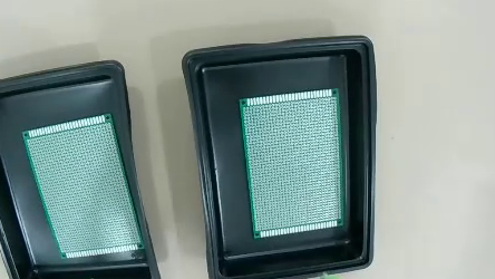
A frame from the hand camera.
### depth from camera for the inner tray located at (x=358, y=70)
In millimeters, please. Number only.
277

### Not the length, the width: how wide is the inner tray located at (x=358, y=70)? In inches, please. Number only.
5.3

